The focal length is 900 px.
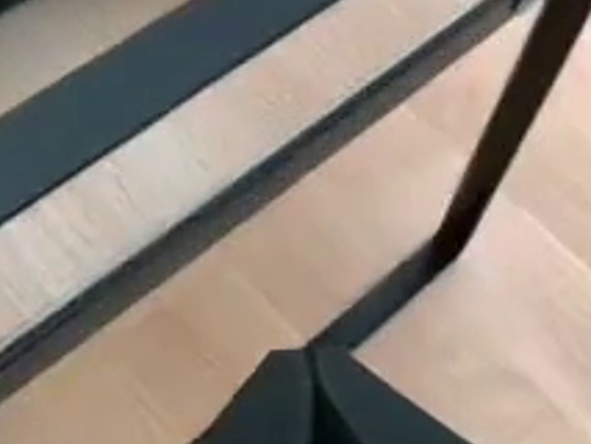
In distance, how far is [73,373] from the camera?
0.27 metres

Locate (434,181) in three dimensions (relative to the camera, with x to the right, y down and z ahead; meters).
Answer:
(0.048, -0.014, 0.323)

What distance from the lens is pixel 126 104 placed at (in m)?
0.10

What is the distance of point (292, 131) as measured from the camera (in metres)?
0.13

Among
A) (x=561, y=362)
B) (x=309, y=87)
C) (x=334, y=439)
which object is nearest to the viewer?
(x=334, y=439)

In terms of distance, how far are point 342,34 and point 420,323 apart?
0.559 feet

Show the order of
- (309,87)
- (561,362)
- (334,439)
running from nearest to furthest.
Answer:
(334,439) → (309,87) → (561,362)

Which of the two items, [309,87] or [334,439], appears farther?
[309,87]

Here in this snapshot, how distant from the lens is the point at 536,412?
0.927ft

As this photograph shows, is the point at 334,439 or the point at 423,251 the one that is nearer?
the point at 334,439

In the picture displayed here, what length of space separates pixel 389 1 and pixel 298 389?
0.07 meters

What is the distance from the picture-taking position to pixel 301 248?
0.30 m

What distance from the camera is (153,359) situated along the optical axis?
273mm

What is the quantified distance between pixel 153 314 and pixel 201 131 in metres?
0.16

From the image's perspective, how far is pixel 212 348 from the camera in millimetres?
278

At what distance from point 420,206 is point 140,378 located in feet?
0.38

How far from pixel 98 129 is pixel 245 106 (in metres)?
0.03

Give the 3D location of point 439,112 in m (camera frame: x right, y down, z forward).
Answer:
(0.053, -0.041, 0.341)

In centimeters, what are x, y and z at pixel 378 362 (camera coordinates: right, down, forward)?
(2.5, 4.4, 28.4)

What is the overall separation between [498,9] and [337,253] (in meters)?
0.16

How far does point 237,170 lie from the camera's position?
125mm

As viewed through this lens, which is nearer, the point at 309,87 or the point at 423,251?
the point at 309,87

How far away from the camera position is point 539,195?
326 mm
